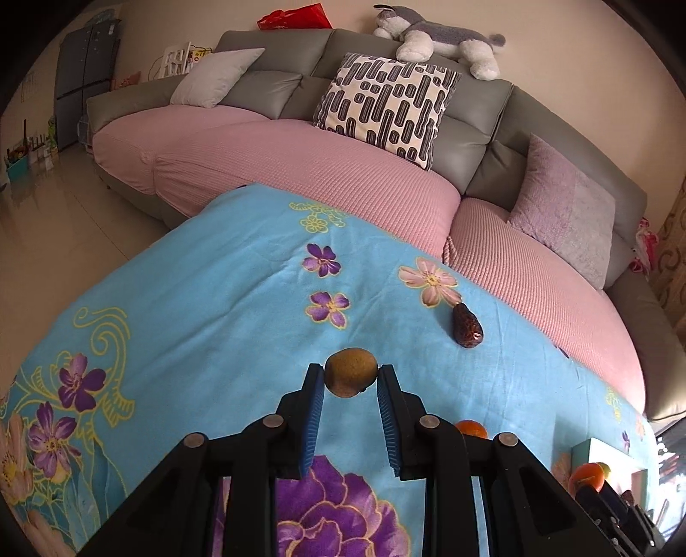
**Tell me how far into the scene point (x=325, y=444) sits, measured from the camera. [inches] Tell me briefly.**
It's 6.5 in away.

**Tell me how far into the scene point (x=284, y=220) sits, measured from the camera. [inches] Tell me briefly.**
It's 12.2 in away.

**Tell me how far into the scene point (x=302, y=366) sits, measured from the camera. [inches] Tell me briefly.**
It's 7.9 in away.

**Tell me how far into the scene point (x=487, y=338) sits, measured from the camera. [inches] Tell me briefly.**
It's 11.0 in away.

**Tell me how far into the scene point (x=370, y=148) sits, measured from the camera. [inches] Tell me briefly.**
It's 25.3 in away.

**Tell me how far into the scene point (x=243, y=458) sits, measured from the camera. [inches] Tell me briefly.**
It's 2.4 in away.

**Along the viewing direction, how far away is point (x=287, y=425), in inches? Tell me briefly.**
It's about 3.0 in away.

